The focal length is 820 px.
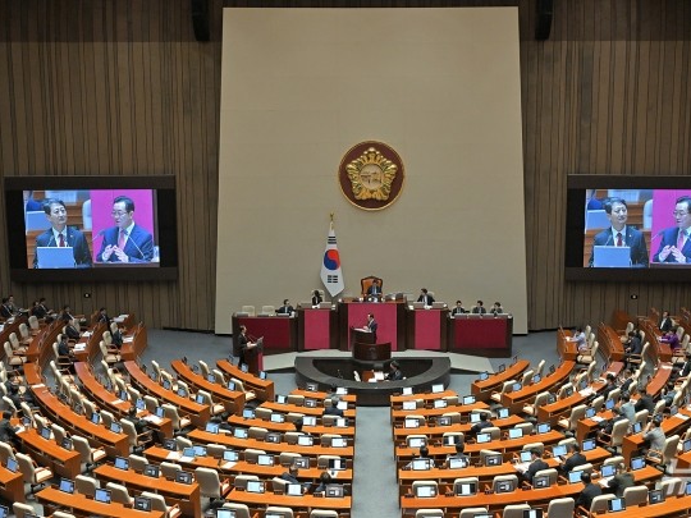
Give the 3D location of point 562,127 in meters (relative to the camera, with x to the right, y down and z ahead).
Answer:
(5.83, -3.54, 21.91)

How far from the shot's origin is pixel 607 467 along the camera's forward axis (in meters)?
11.7

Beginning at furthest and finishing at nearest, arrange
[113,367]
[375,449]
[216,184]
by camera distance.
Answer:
[216,184] → [113,367] → [375,449]

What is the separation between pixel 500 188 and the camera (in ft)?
70.8

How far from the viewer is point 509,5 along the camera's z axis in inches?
856

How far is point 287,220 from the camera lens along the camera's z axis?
22.0 m

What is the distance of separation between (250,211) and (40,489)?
1049 cm

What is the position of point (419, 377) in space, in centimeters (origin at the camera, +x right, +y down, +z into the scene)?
(160, 258, 1781)

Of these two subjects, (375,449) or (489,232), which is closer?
(375,449)

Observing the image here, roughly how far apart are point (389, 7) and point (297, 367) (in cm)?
1005

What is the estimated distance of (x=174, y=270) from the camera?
22771mm

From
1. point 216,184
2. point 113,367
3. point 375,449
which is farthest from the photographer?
point 216,184

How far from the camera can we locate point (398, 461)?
1286 centimetres

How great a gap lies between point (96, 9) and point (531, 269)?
44.7 feet

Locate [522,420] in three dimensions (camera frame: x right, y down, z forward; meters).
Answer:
(3.17, 2.89, 14.61)

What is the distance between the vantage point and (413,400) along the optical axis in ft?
52.0

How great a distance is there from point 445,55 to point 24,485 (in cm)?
1430

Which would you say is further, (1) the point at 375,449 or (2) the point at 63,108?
(2) the point at 63,108

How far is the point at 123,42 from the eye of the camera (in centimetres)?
2210

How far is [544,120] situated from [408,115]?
3710 mm

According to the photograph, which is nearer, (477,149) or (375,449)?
(375,449)

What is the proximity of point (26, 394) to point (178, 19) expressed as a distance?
10944 millimetres

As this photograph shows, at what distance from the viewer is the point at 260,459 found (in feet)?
41.0
